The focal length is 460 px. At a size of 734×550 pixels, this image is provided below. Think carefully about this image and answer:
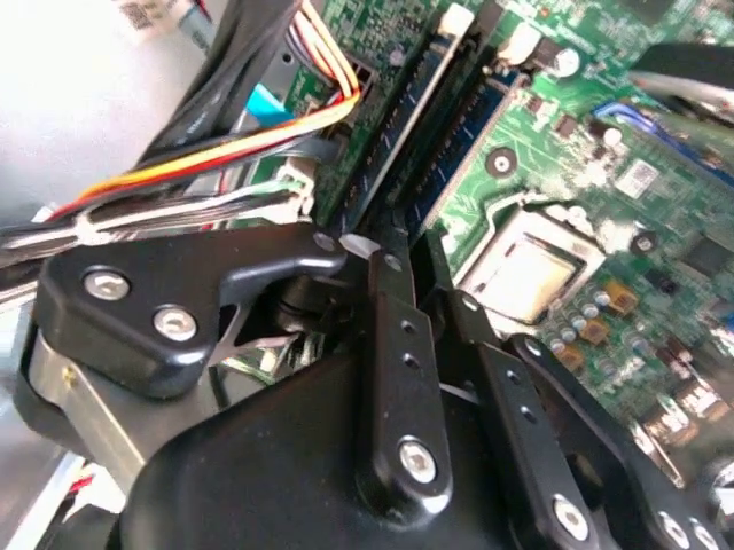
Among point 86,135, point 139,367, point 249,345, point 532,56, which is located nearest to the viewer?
point 139,367

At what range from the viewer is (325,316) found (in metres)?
0.11

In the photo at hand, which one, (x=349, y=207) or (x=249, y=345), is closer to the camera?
(x=249, y=345)

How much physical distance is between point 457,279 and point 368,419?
0.423 feet

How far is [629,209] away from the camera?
0.598 ft

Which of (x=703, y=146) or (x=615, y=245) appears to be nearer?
(x=703, y=146)

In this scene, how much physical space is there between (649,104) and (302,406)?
0.460 ft

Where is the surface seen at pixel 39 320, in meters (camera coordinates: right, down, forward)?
(-0.052, 0.008, 0.071)

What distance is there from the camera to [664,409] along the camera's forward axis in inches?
9.47

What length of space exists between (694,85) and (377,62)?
0.09m

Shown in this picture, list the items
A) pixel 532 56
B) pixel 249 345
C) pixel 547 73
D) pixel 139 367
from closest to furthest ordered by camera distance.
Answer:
pixel 139 367, pixel 249 345, pixel 532 56, pixel 547 73

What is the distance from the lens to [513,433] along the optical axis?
3.13 inches

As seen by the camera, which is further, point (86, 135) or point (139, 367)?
point (86, 135)

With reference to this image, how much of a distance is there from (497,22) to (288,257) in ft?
0.31

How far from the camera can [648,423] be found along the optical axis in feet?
0.81

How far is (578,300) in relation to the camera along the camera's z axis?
0.20m

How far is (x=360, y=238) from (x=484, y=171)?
65mm

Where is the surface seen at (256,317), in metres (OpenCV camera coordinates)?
(-0.026, 0.011, 0.110)

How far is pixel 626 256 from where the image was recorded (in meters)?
0.19

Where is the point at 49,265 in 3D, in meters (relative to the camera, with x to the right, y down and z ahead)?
(-0.050, -0.001, 0.071)

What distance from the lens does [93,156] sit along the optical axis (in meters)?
0.18

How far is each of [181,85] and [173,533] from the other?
6.29 inches

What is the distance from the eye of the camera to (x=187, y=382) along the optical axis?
0.237 ft
